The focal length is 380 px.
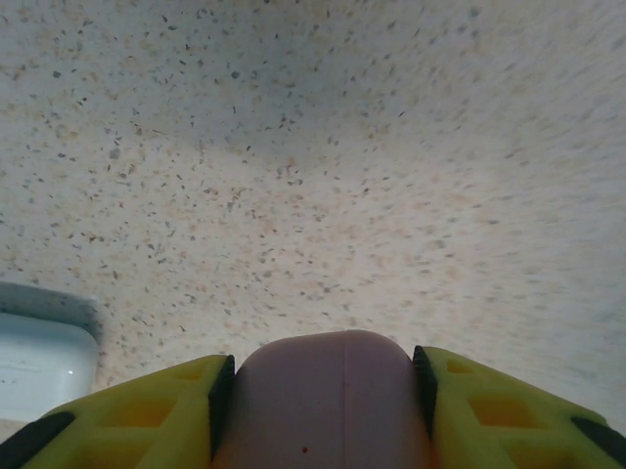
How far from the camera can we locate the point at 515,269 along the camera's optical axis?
0.189 meters

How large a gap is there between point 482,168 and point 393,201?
0.046 m

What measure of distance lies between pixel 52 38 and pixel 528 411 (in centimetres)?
20.5

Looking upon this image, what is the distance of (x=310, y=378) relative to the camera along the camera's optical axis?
0.250 ft

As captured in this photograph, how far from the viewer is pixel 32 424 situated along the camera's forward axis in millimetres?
61

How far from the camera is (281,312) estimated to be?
0.182m

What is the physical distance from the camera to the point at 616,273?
7.63 inches

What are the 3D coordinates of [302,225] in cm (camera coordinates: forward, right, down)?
(17.7, -0.5, -0.4)

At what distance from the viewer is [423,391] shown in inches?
3.10

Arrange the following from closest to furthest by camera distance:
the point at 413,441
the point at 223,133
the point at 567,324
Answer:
the point at 413,441 < the point at 223,133 < the point at 567,324

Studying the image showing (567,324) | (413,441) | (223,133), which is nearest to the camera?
(413,441)

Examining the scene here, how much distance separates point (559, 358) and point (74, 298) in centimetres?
24.3

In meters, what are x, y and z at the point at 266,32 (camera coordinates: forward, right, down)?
(0.163, -0.020, -0.087)

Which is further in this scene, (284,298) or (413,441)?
(284,298)

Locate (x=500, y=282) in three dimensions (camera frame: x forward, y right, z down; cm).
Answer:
(18.9, 9.4, 2.4)

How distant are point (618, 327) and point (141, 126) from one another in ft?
0.843

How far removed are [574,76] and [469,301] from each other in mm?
118

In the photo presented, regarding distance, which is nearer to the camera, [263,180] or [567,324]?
[263,180]

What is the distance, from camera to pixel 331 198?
176mm

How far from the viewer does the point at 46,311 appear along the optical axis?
17.3 centimetres

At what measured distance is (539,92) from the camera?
17.7 centimetres

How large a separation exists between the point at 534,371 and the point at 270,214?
0.525ft
